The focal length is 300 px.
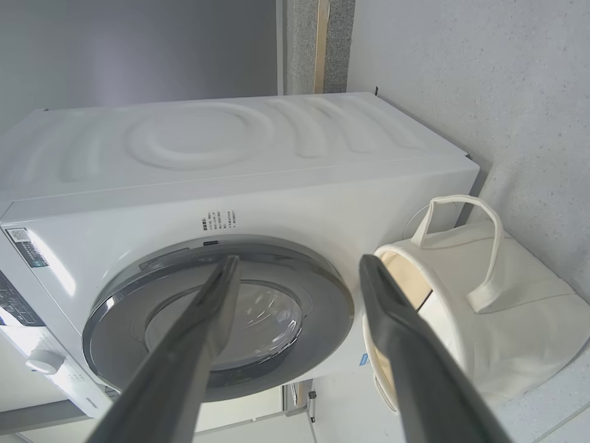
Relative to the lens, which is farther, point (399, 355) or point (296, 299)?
point (296, 299)

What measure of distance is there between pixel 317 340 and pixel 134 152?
19.78 inches

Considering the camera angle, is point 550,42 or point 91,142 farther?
point 91,142

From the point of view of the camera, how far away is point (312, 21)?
36.91 inches

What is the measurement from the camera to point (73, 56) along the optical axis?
1.005 meters

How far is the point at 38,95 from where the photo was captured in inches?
40.55

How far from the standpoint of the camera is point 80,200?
40.2 cm

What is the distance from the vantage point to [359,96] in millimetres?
809

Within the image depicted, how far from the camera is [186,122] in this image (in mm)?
620

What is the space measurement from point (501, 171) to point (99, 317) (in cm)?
68.3

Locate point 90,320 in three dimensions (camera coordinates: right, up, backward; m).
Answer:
(-0.307, -0.149, -0.453)

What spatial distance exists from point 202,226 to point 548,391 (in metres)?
0.608

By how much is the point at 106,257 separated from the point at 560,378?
705 millimetres

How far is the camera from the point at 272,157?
51.2 cm

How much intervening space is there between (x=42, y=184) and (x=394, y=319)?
526 mm

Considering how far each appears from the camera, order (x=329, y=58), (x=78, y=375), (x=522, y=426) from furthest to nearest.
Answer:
(x=329, y=58) → (x=78, y=375) → (x=522, y=426)

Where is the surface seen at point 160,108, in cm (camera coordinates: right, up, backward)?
(-30.1, 25.2, -68.0)

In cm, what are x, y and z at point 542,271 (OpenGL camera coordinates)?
(35.3, -7.1, -41.8)

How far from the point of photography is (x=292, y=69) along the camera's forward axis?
1096 millimetres

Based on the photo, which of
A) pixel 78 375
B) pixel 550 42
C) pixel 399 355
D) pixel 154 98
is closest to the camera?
pixel 399 355

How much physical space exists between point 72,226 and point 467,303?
0.499m

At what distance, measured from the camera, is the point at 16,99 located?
1016 millimetres
